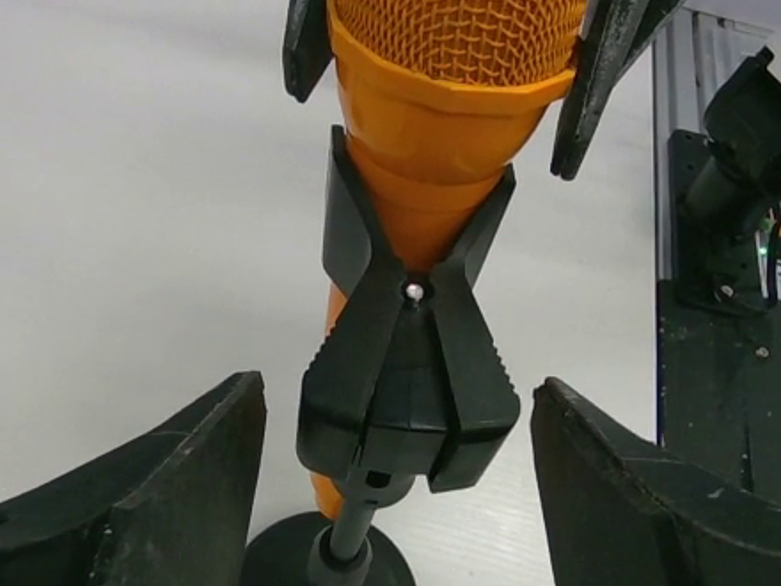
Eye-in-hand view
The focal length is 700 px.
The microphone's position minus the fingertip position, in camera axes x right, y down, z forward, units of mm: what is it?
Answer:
(10, -67, -40)
